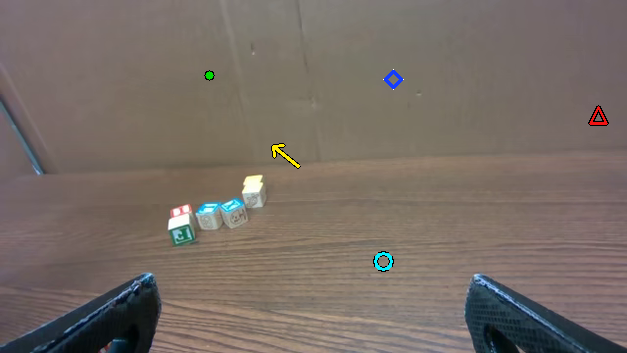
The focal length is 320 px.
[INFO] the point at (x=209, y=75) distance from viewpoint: 63 cm
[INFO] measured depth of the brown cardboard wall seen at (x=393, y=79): 55 cm
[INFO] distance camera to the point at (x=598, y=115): 50 cm
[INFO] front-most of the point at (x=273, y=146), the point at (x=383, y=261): the point at (x=383, y=261)
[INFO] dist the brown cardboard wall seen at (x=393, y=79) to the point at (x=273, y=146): 27 cm
